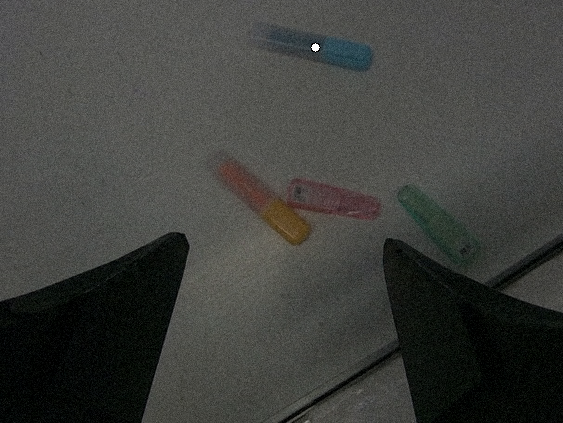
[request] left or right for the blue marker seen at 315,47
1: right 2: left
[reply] 1: right
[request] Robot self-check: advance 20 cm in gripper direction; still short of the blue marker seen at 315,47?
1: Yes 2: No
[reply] 1: Yes
